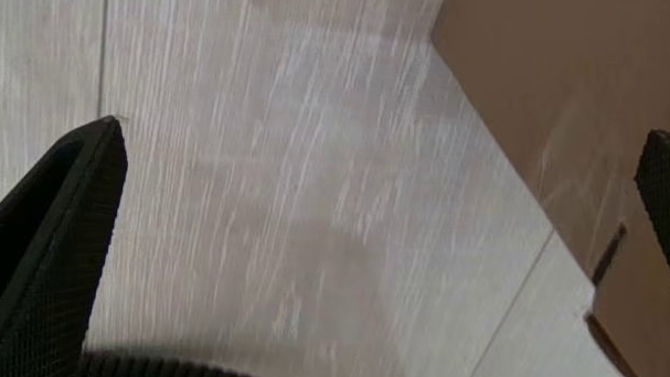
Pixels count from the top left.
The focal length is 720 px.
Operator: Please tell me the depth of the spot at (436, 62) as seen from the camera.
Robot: 0.24 meters
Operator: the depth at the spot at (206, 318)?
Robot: 0.30 meters
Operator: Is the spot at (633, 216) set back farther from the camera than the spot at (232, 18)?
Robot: no
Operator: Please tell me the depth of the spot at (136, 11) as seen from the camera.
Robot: 0.21 meters
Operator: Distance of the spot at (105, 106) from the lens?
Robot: 0.22 meters
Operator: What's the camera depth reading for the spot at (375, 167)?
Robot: 0.27 meters
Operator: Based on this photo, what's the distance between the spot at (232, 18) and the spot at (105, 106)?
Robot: 0.05 meters
